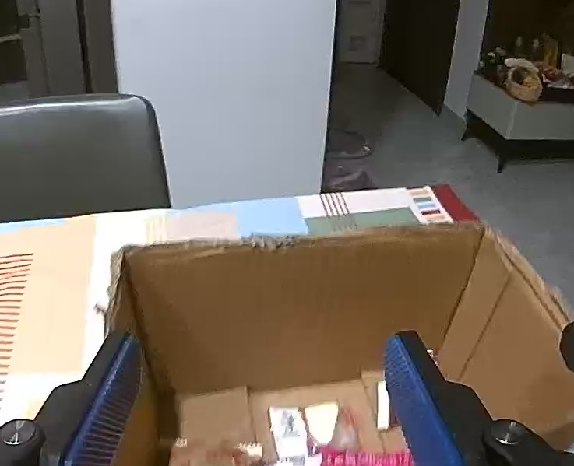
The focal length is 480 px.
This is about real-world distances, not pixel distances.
As the crow flies, pixel (308,419) to pixel (483,250) is 7 inches.
The camera is separated from pixel (123,335) by 4 inches.
Looking through the camera, pixel (2,265) is about 18 inches away.
From where the picture was taken, pixel (311,127) is about 55 inches away.
From the viewpoint of this photo, pixel (483,250) is 12 inches away.
Pixel (10,260) has a depth from the camera of 18 inches.
From the lens, pixel (273,29) is about 47 inches away.
